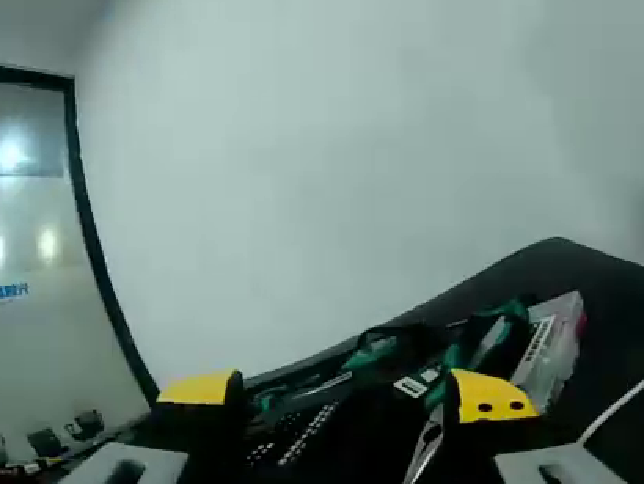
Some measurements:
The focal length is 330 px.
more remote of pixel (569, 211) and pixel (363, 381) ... Pixel (569, 211)
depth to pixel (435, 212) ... 55 centimetres
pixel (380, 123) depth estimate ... 57 centimetres
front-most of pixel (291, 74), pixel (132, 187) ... Pixel (291, 74)
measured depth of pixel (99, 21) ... 106 centimetres
